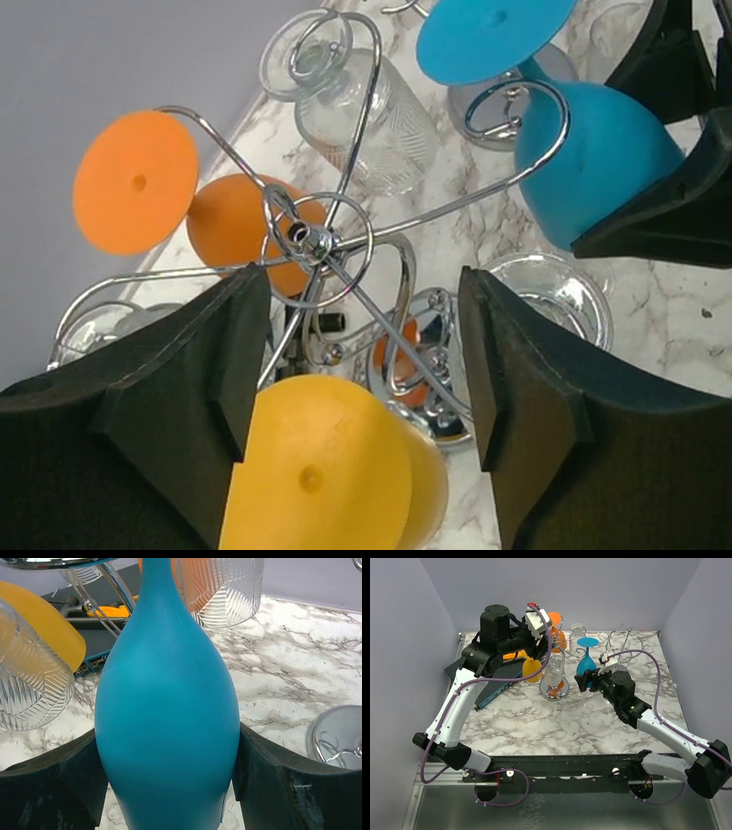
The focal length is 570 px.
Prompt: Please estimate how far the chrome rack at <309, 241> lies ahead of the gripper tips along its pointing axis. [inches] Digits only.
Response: 2.7

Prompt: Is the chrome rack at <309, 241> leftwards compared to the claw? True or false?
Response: true

